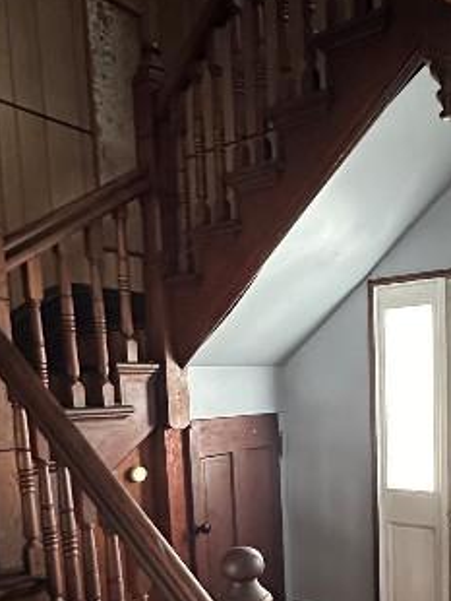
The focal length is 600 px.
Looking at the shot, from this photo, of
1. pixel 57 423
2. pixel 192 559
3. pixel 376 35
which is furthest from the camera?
pixel 192 559

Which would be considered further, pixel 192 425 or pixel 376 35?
pixel 192 425

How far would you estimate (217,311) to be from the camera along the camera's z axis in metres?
2.53

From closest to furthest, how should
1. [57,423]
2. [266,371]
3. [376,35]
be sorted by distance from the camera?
[57,423] < [376,35] < [266,371]

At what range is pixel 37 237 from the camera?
7.56 ft

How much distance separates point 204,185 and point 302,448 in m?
1.62

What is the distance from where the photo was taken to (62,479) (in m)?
1.88

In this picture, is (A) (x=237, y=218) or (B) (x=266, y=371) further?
(B) (x=266, y=371)

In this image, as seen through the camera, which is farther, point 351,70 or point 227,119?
point 227,119

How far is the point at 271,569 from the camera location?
3.33 metres

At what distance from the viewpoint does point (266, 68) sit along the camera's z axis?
255 centimetres

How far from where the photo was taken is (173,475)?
2792 millimetres

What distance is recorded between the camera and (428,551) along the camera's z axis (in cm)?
284

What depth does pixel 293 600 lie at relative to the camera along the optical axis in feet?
11.1

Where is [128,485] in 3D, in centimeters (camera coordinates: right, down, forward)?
(-44, 86, 273)

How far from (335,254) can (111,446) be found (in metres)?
1.32

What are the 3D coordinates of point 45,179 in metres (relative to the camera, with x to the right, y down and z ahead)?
(-0.89, -0.56, 3.62)

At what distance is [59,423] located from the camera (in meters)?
1.81

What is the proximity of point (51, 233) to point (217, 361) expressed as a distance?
115 cm

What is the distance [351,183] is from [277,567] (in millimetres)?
2246

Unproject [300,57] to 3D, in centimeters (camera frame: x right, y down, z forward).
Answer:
(32, -87, 256)

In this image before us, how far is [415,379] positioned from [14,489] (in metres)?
1.98

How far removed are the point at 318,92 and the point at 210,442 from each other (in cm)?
173
